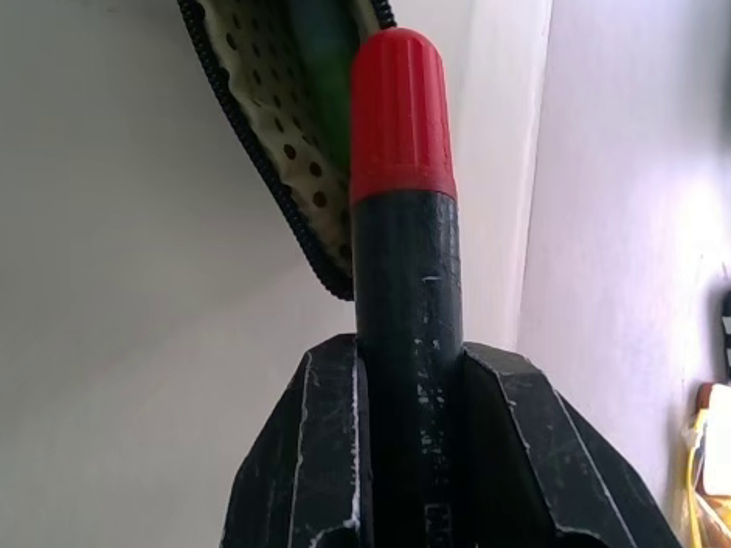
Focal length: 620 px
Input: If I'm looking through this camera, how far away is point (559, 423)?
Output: It's 6.9 centimeters away.
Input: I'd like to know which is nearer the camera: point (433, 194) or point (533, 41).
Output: It looks like point (433, 194) is nearer.
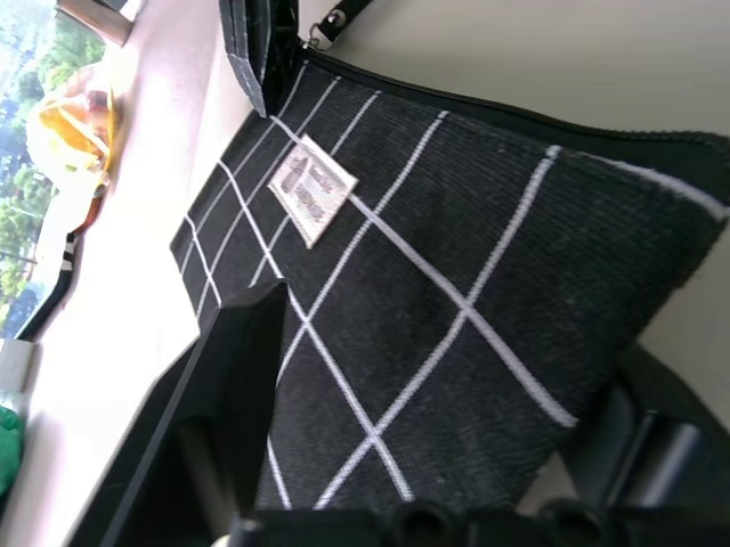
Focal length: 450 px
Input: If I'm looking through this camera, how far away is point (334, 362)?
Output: It's 12.5 centimeters away.
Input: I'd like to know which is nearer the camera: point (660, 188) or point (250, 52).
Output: It looks like point (660, 188) is nearer.
